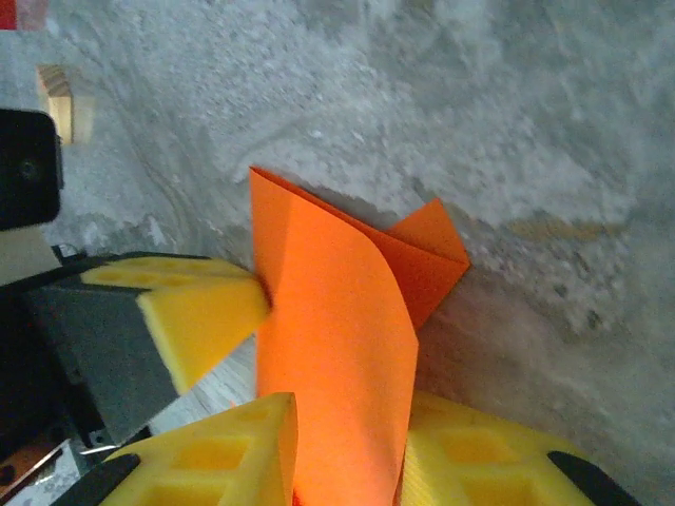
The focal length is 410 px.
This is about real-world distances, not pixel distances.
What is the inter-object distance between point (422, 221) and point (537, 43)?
0.04 metres

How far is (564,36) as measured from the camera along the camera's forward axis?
6.0 cm

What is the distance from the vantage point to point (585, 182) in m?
0.06

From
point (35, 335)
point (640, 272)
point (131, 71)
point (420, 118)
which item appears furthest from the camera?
point (131, 71)

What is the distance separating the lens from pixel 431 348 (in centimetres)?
9.8

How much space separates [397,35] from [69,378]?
14.9 centimetres

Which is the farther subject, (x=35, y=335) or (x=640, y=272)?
(x=35, y=335)

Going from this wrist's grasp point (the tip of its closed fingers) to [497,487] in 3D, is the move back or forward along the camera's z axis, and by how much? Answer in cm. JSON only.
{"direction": "back", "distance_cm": 3.5}

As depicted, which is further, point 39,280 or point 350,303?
point 39,280

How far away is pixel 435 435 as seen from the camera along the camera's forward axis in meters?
0.07

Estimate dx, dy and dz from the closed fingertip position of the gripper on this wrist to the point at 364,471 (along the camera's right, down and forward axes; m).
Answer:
(0.006, 0.027, 0.023)

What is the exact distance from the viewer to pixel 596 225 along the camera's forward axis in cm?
6.4

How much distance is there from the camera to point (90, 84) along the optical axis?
0.25m

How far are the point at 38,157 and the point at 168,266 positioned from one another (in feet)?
0.21

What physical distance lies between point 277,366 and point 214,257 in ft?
0.20

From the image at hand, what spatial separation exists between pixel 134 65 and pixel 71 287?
115 millimetres

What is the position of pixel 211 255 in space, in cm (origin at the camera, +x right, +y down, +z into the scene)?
(-5.7, 0.1, 18.3)

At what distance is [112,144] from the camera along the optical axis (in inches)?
10.00

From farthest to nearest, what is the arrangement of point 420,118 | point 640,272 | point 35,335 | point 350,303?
point 35,335 → point 350,303 → point 420,118 → point 640,272

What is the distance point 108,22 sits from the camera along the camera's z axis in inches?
7.84

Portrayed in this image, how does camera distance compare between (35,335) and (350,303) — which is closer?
(350,303)

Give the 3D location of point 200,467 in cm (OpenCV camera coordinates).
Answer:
(-2.4, 3.8, 7.2)

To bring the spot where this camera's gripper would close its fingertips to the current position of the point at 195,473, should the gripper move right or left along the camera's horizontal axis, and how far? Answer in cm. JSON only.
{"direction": "left", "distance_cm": 2.2}

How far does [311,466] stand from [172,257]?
96mm

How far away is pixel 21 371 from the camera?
0.14m

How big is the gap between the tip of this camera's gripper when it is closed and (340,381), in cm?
2.6

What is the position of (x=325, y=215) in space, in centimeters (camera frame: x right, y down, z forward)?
(-0.4, -1.0, 11.0)
